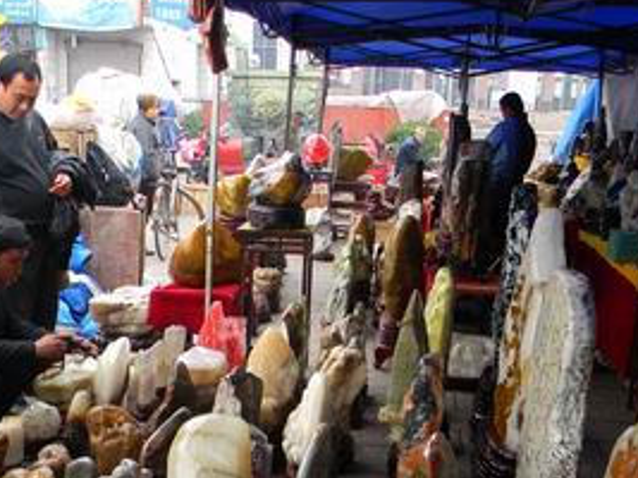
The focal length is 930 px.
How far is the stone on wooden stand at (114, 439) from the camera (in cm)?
323.0
